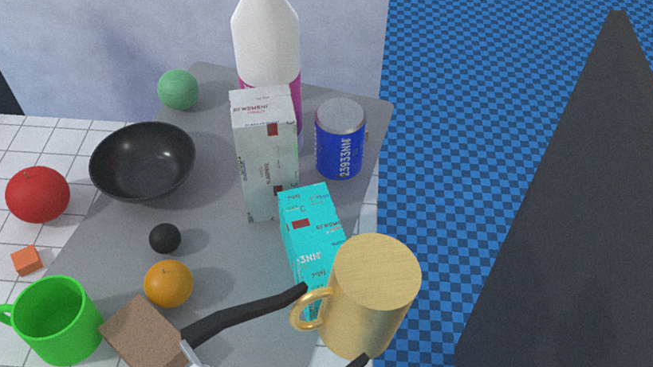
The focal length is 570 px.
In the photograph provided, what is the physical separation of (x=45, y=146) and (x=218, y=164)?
0.930ft

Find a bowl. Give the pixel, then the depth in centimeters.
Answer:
(143, 162), 88.4 centimeters

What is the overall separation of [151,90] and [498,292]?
0.921 meters

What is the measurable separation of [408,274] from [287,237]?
242 millimetres

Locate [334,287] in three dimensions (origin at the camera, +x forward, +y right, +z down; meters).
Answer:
(0.521, 0.007, 0.095)

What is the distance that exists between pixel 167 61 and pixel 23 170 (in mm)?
583

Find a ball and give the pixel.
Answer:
(178, 89)

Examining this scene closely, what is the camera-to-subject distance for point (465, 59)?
2.377m

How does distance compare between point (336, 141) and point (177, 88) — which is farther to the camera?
point (177, 88)

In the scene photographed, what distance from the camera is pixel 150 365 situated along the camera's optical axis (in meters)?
0.649

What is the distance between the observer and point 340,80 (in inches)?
51.57

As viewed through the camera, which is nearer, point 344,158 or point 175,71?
point 344,158

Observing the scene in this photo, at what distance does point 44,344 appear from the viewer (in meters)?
0.637

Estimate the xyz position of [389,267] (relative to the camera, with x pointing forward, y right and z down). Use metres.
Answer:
(0.527, 0.058, 0.077)

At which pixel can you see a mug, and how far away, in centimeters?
[363,296], 50.3 centimeters

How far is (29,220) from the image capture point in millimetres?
785

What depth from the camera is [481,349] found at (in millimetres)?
1282

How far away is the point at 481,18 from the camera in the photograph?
255.6 cm

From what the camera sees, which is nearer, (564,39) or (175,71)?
(175,71)

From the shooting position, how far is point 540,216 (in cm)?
94.4
